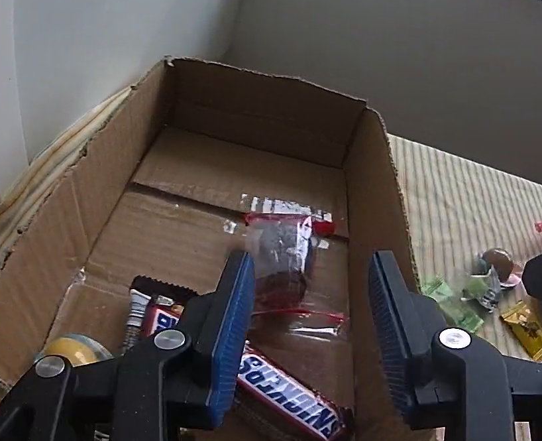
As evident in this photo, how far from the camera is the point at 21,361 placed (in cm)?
14.4

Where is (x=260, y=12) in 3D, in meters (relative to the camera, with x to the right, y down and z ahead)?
(-0.026, -0.395, 0.710)

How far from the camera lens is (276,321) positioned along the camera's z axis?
8.29 inches

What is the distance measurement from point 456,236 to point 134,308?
244 mm

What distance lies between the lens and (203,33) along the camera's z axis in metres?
0.55

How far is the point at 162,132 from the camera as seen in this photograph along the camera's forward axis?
0.996 ft

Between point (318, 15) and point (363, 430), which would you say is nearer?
point (363, 430)

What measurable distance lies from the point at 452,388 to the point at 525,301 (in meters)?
0.25

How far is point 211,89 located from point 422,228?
0.19 m

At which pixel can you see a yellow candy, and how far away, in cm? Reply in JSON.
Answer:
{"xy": [75, 350], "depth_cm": 15.5}

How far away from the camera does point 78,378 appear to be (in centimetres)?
7.5

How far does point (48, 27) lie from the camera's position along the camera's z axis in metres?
0.20

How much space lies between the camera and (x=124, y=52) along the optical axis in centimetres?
32.9

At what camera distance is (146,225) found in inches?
9.55

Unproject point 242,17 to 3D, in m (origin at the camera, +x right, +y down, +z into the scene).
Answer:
(-0.063, -0.390, 0.723)

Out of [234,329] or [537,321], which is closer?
[234,329]

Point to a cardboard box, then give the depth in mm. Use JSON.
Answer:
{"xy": [389, 181], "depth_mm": 232}

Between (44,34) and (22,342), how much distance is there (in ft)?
0.57

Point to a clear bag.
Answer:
(283, 254)
